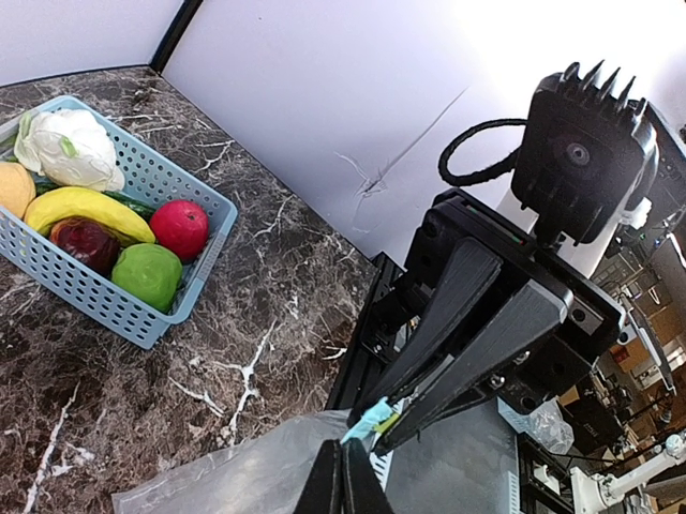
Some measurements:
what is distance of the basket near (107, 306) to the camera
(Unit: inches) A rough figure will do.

Approx. 12 inches

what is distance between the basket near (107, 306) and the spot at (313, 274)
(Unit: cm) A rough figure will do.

Approx. 37 centimetres

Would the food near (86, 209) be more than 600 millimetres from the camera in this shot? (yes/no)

No

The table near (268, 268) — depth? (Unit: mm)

Approx. 559 millimetres

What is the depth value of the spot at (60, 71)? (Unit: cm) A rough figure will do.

Approx. 49 centimetres

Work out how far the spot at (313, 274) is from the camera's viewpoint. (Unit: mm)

Approx. 623 millimetres

